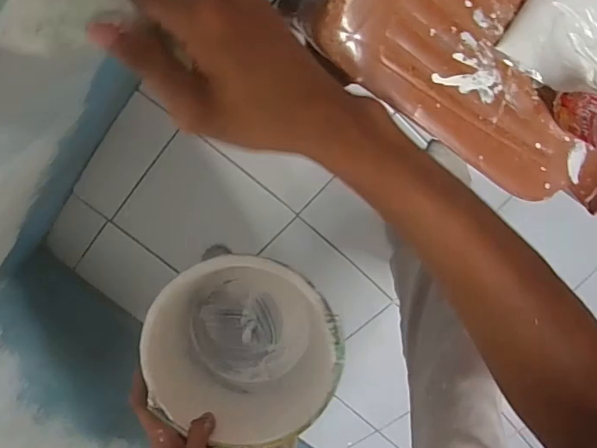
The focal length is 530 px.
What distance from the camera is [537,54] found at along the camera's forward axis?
20.75 inches

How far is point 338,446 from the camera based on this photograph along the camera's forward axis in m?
1.337

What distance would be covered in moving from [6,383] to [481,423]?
2.654ft

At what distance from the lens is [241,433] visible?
468 mm

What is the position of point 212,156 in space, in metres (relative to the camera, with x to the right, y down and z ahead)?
(-0.169, -0.134, 1.046)

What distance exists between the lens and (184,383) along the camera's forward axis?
0.500 meters

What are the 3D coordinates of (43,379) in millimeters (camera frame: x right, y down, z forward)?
(-486, 304, 909)

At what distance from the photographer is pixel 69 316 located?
1063 millimetres

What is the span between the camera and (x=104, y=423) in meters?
0.951

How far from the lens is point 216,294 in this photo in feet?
1.901

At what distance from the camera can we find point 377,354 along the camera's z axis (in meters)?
1.183

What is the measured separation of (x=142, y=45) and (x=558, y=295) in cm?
24.6

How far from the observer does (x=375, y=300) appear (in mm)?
1122

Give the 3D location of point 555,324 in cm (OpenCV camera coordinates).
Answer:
(14.3, 4.7, 25.9)

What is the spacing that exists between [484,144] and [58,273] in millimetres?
959
